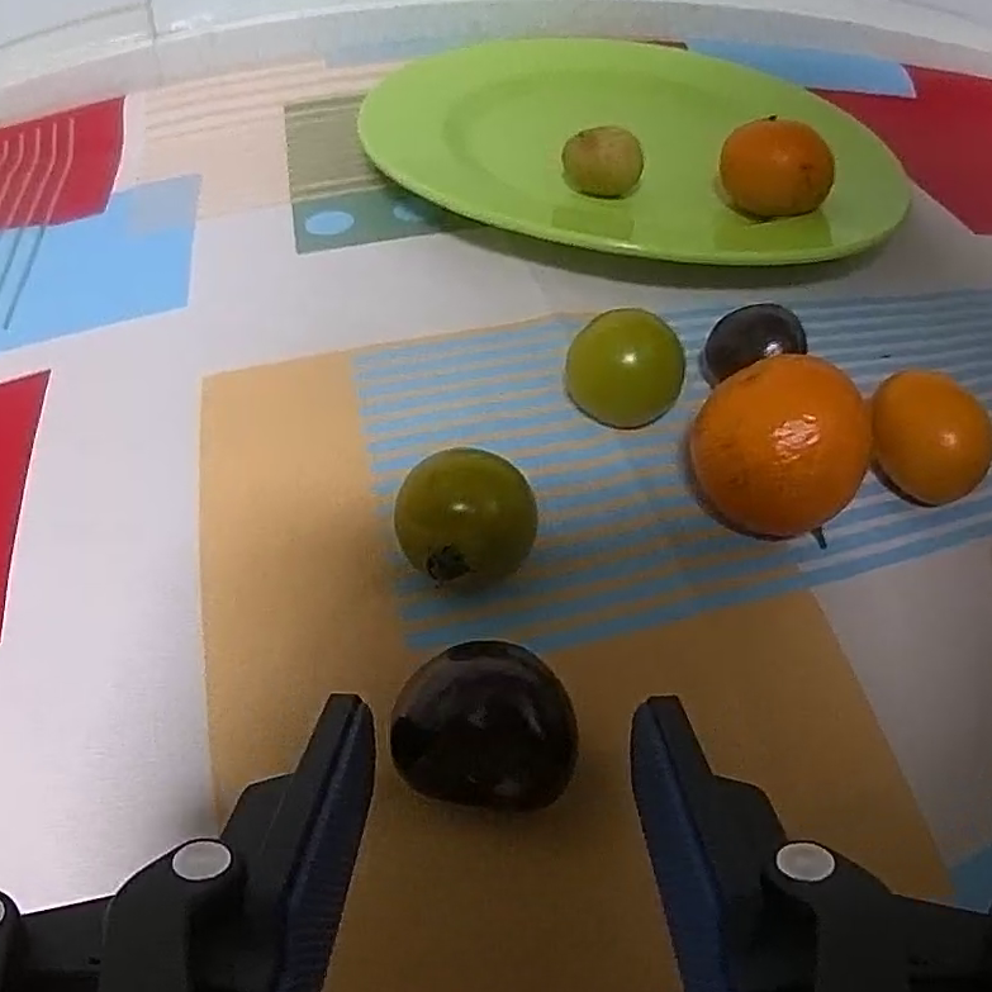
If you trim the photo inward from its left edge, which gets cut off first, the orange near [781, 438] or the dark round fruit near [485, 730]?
The dark round fruit.
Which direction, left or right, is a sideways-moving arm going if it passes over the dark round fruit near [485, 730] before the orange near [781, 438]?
Right.
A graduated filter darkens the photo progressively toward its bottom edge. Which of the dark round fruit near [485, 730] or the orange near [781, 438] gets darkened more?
The dark round fruit.
